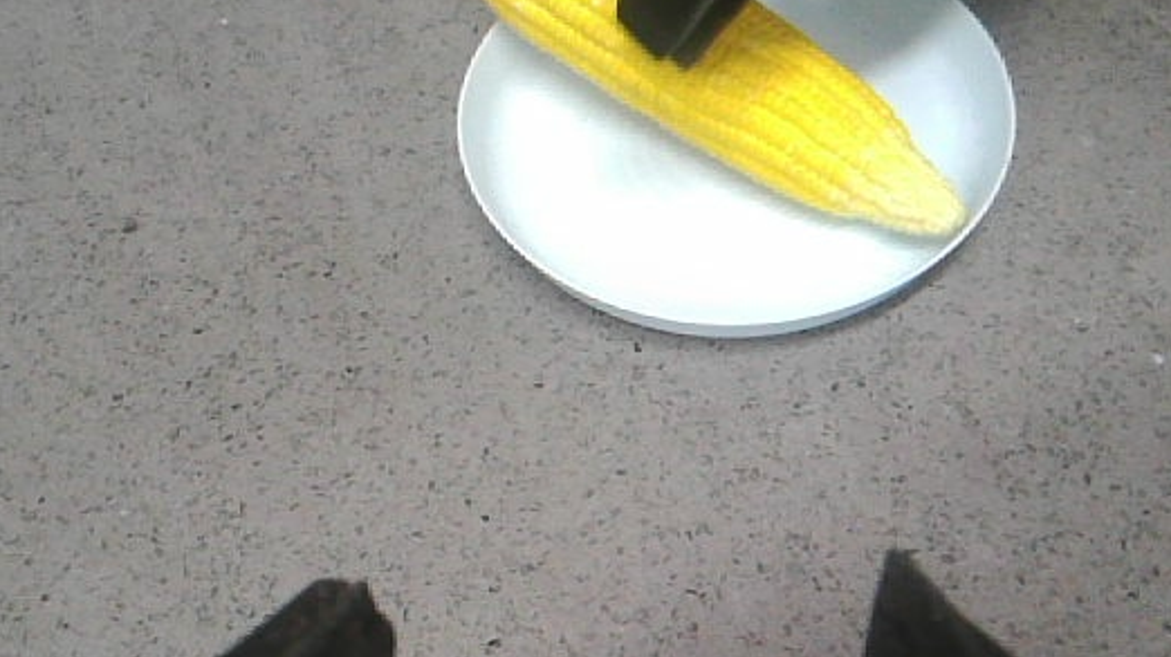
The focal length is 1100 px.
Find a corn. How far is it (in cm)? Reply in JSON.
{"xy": [766, 102], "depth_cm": 33.8}
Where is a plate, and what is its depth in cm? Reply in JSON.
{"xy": [635, 223], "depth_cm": 36.4}
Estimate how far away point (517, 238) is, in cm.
34.6
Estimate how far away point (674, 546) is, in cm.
30.8
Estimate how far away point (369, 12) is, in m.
0.433
